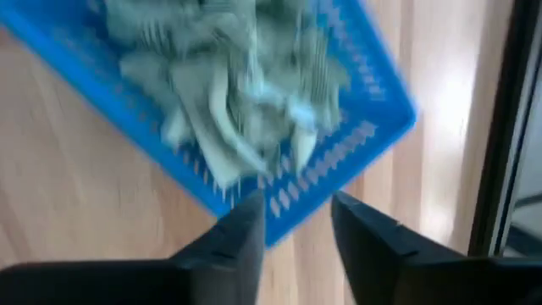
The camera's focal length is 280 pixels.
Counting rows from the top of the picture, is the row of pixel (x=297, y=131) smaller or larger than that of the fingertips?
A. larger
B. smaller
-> B. smaller
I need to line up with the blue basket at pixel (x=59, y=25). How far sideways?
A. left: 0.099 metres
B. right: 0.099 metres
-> A. left: 0.099 metres
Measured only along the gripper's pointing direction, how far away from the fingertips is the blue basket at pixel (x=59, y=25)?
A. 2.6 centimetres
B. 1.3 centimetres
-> A. 2.6 centimetres
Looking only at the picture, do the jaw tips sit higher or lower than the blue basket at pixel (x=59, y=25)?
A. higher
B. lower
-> B. lower
